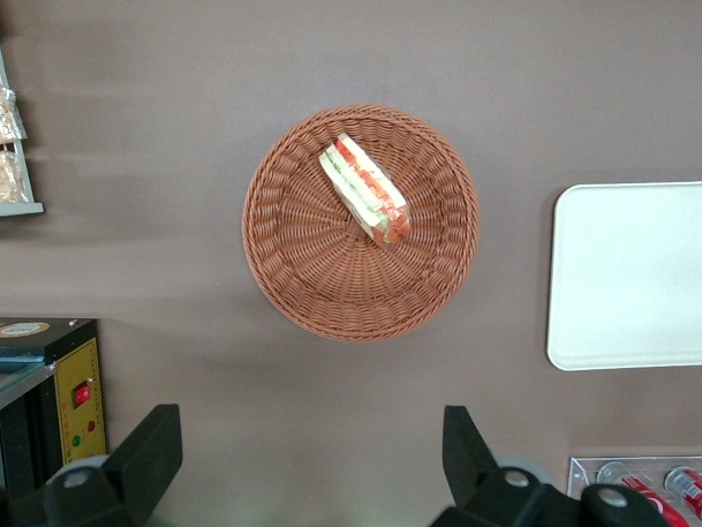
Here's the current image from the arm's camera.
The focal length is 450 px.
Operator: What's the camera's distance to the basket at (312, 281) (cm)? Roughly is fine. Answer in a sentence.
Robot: From the viewpoint of this photo, the basket at (312, 281) is 61 centimetres away.
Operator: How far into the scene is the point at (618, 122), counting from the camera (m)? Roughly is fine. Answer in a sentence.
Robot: In this image, the depth of the point at (618, 122) is roughly 0.60 metres.
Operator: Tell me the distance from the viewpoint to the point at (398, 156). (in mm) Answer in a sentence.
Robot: Measured from the camera, the point at (398, 156) is 584 millimetres away.
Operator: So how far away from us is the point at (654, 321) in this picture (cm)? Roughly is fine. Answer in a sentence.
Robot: The z-distance from the camera to the point at (654, 321) is 65 centimetres.
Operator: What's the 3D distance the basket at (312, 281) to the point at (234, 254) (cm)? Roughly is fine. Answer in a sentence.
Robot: From the basket at (312, 281) to the point at (234, 254) it is 11 centimetres.
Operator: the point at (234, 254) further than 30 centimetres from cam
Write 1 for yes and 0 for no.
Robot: 1
